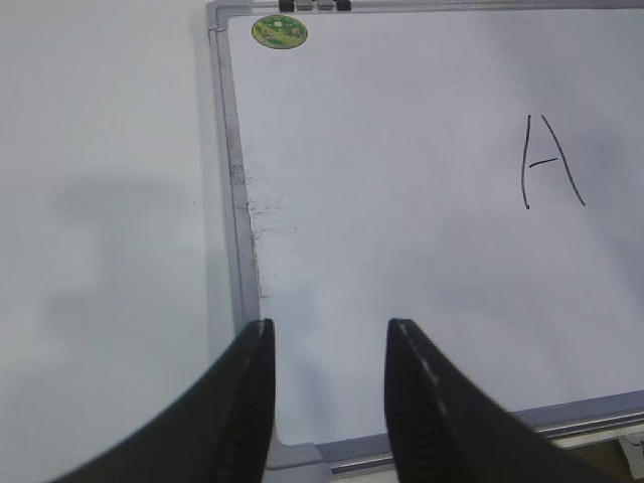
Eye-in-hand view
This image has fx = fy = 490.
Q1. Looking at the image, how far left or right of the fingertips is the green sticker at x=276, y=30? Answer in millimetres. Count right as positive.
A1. -51

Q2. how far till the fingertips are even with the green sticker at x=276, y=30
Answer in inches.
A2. 16.9

